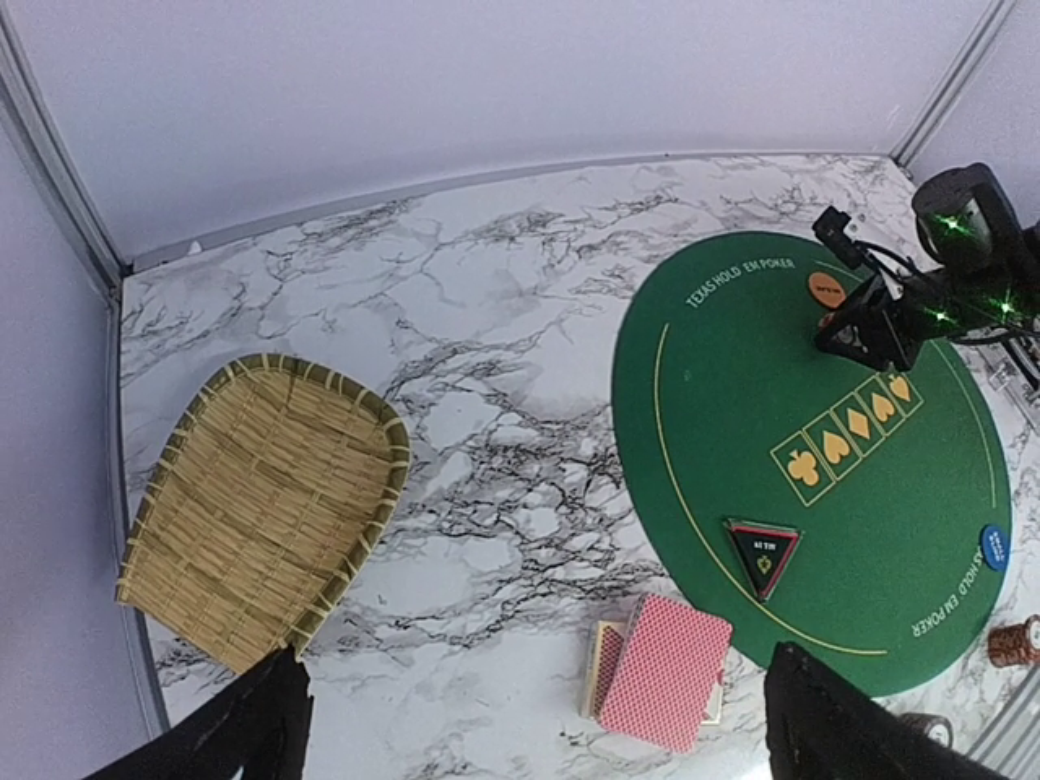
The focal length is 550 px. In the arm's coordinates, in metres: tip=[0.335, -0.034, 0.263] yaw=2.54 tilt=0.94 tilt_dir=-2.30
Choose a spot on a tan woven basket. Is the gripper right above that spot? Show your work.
Tan woven basket: at (272, 494)
Spot straight below the gripper: (474, 678)
Gap right in the image ≈ -0.143 m
Gap up in the image ≈ 0.115 m
Image right, in the arm's axes = (cos(yaw), sin(yaw)) = (cos(2.54), sin(2.54)) = (-0.824, 0.566)
Image up, in the arm's axes = (-sin(yaw), cos(yaw)) = (-0.566, -0.824)
Move = gap right × image right + gap up × image up = -0.143 × (-0.824, 0.566) + 0.115 × (-0.566, -0.824) = (0.053, -0.176) m
Target = tip + move = (0.335, -0.034) + (0.053, -0.176) = (0.388, -0.210) m
Distance to move = √(0.053² + (-0.176)²) = 0.184 m
Lined up (within 0.02 m)? 0.184 ≥ 0.02, so no
